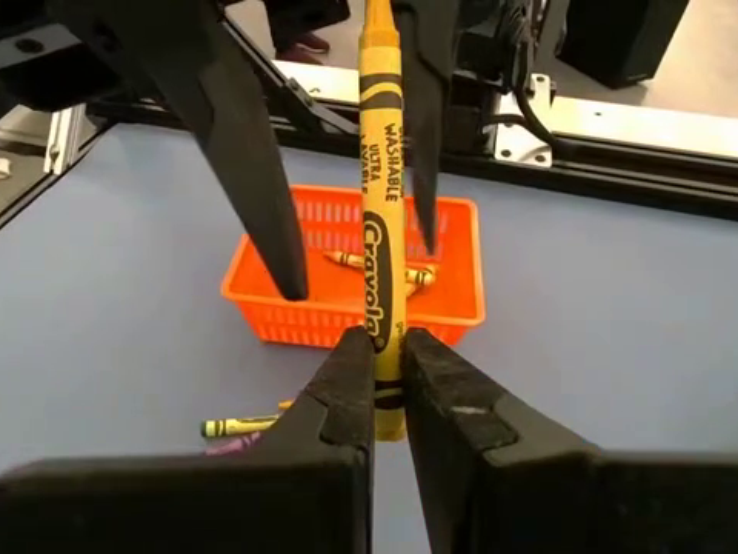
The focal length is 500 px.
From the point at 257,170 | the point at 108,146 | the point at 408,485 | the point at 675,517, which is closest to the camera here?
the point at 675,517

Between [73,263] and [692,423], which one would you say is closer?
[692,423]

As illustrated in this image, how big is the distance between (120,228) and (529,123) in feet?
1.212

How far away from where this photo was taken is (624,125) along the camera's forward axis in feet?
1.764

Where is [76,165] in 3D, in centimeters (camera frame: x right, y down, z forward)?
(-29.0, -11.0, 47.6)

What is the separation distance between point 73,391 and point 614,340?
0.355m

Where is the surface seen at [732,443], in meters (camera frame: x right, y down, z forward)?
(0.208, 0.096, 0.301)

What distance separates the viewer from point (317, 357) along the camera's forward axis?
32.9 centimetres

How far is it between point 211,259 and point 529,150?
302 millimetres

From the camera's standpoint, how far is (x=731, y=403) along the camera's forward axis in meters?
0.319

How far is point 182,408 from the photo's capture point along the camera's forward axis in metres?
0.297

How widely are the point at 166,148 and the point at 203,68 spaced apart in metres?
0.443

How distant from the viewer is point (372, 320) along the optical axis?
0.344ft

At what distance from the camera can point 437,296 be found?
36.0 centimetres

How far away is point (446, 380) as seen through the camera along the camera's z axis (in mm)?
82

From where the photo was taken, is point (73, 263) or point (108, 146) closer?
point (73, 263)

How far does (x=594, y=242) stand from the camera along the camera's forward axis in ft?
1.389
